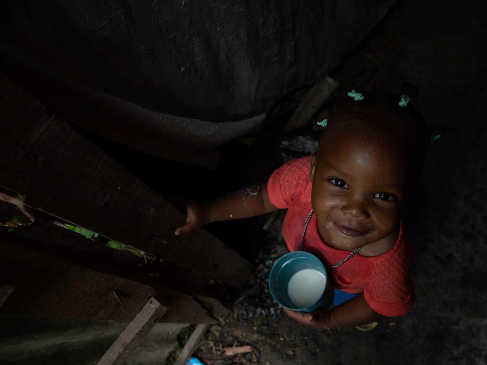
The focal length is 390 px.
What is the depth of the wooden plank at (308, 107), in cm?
90.3
